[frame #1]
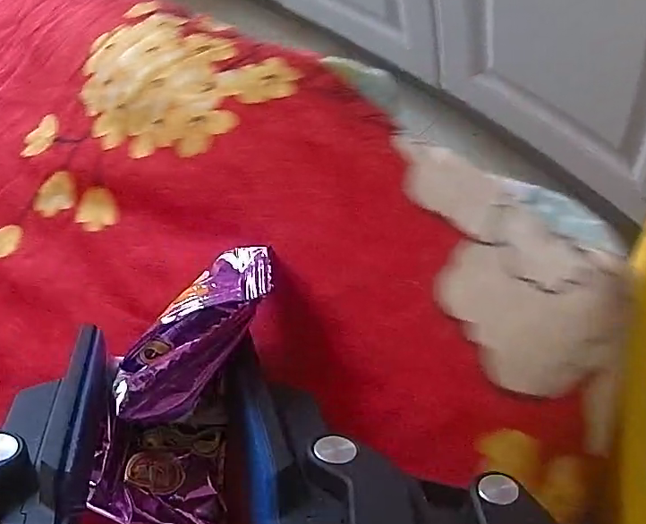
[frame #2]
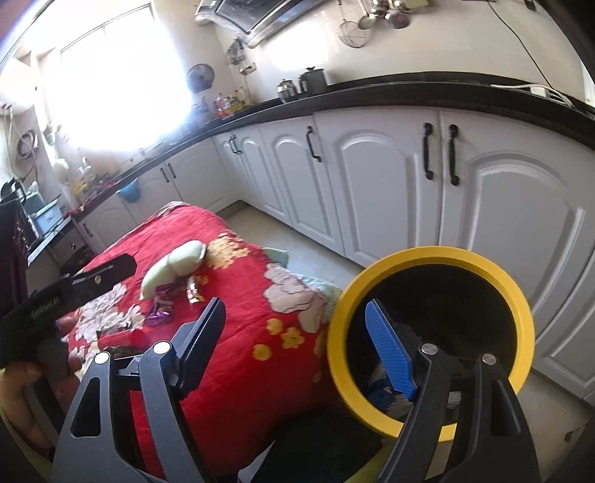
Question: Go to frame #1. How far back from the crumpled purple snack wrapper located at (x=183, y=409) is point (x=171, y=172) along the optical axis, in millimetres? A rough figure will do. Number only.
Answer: 61

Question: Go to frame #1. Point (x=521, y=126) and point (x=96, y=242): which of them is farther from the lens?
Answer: point (x=521, y=126)

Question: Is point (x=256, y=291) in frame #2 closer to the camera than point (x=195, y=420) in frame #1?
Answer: no

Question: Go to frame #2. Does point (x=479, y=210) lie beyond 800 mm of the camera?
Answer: no

